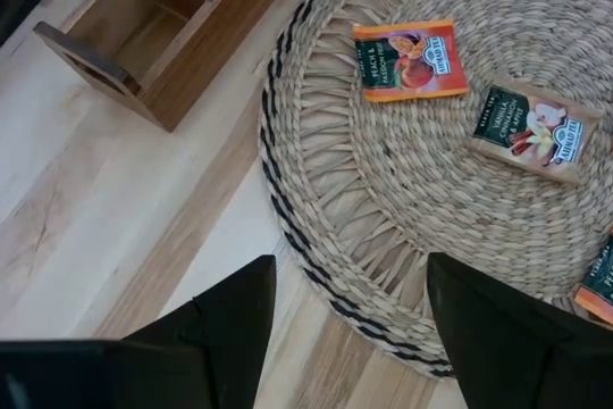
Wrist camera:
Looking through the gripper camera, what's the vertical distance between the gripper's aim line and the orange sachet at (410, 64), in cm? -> Nudge it 6.3 cm up.
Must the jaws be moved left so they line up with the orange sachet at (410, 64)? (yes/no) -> No.
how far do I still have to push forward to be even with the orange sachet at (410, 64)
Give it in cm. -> 18.9 cm more.
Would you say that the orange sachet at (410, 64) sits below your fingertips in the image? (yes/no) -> No.
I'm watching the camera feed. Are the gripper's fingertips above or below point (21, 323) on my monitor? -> In the shot, the gripper's fingertips are above point (21, 323).
